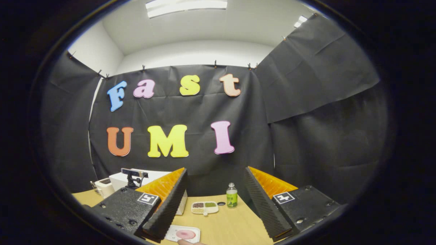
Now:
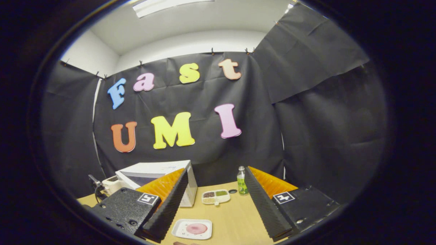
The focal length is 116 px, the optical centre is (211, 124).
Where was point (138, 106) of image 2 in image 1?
[136, 112]
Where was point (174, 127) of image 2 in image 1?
[170, 138]
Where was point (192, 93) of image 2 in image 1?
[190, 106]
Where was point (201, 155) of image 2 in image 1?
[194, 168]
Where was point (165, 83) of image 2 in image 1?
[165, 93]
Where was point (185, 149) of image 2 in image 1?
[178, 160]
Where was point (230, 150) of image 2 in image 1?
[222, 165]
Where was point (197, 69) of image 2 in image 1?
[197, 82]
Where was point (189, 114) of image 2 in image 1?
[185, 127]
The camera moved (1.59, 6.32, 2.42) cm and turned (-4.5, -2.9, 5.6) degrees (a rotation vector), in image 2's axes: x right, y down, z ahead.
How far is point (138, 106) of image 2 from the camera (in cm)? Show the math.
Match in image 1: (136, 112)
Lens distortion: too large to triangulate
Estimated depth ≈ 90.6 cm
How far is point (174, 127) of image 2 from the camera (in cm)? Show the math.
Match in image 1: (170, 138)
Lens distortion: small
Corrected for the turn = (170, 138) rotated by (4.5, 2.9, -5.6) degrees = (178, 132)
Shift in y = 132 - 127 = 5 px, too small to triangulate
Estimated depth ≈ 90.9 cm
